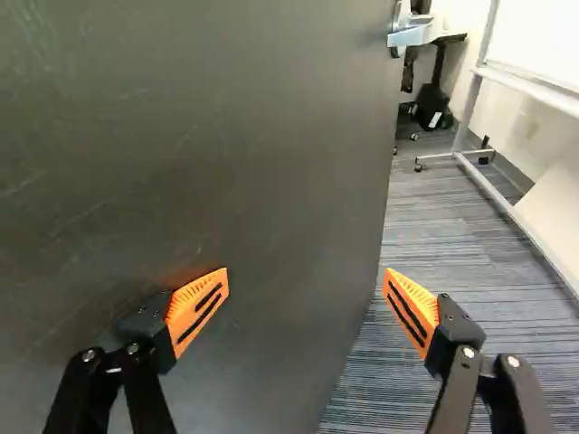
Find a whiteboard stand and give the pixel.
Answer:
(469,108)

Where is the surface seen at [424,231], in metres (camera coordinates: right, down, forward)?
(0.770, 0.033, 1.305)

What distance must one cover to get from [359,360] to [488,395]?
0.933 meters

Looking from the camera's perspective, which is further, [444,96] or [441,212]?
[444,96]

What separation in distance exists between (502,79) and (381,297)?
48.89 inches

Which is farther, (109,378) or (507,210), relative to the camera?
(507,210)

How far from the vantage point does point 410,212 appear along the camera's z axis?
1.442 meters

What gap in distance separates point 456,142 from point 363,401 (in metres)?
1.788

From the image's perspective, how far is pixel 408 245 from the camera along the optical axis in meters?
1.254

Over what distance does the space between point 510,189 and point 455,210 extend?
17.06 inches

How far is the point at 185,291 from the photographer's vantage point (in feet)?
0.474

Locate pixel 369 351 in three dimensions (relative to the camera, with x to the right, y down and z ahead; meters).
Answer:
(0.304, 0.526, 0.907)

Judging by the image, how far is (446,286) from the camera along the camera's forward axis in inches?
41.08

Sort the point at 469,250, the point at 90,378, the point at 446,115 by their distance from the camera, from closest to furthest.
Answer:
the point at 90,378 < the point at 469,250 < the point at 446,115

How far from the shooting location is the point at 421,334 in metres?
0.127

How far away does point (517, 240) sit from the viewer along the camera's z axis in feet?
3.752

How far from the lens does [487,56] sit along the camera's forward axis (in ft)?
4.016

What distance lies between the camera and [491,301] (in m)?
0.957
